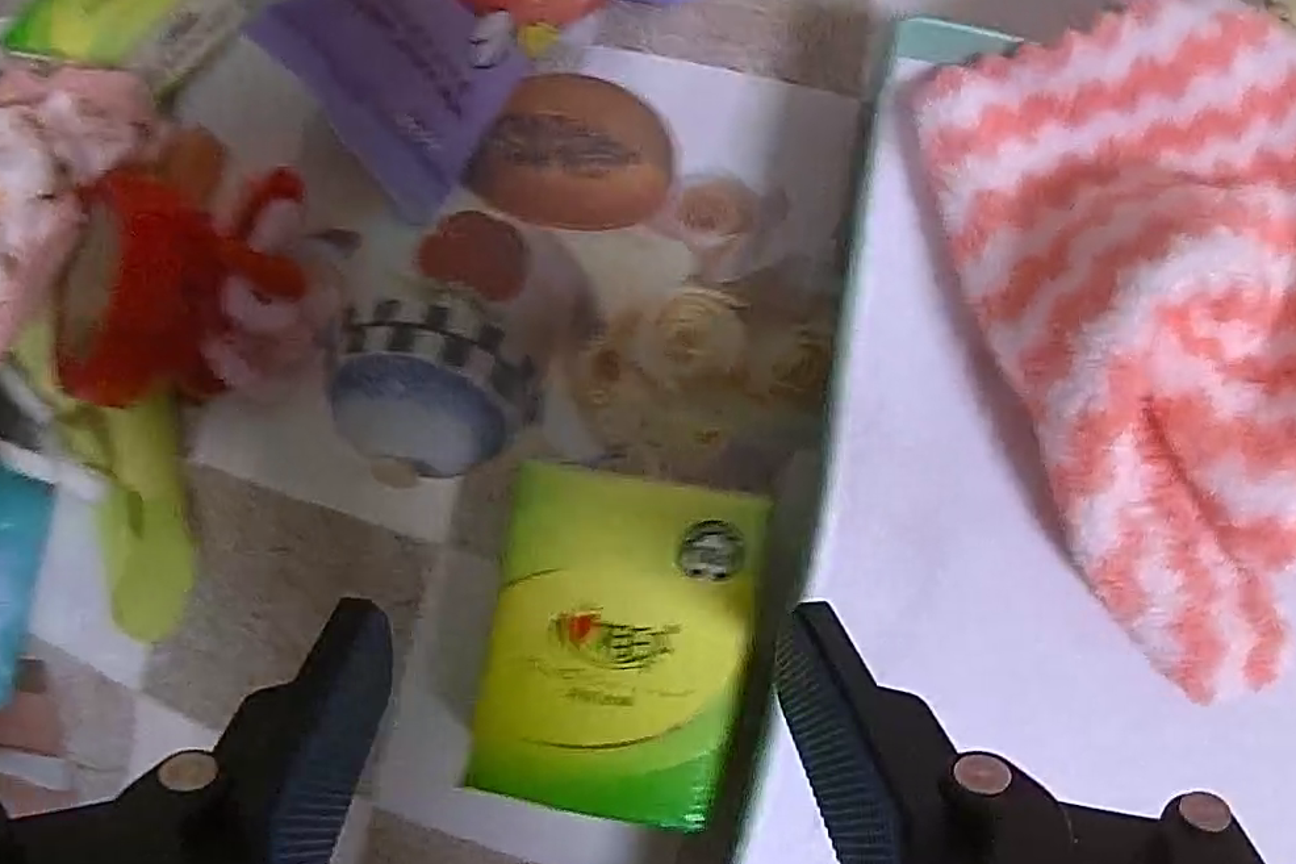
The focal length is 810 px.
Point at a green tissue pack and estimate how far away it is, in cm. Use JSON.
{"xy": [618, 664], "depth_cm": 13.6}
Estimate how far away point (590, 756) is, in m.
0.134
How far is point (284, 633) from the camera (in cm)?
16.9
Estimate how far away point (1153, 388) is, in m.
0.122
